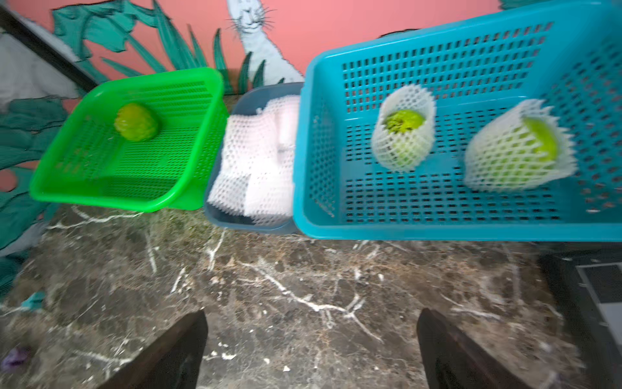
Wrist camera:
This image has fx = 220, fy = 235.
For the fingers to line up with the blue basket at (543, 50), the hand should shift twelve inches to the right.
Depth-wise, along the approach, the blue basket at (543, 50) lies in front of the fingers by eleven inches.
